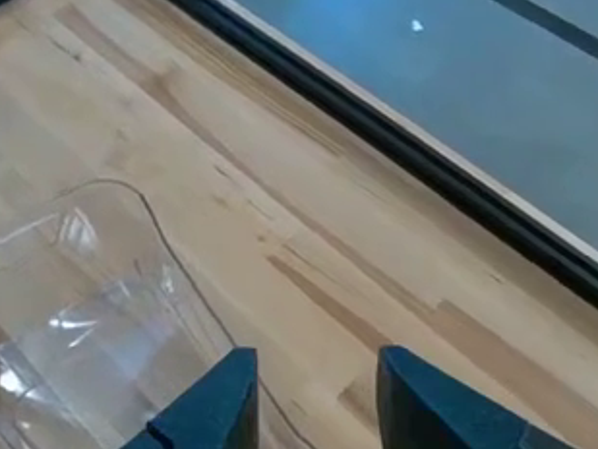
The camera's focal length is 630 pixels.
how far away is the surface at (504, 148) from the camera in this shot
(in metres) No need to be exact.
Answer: about 1.65 m
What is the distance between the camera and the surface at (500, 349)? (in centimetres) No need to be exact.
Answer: about 45 cm
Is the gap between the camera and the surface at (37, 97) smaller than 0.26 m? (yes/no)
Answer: no
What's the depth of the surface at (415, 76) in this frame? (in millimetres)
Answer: about 1786 mm
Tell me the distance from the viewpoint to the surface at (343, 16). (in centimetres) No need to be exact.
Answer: about 192 cm
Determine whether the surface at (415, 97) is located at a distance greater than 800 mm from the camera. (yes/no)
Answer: yes
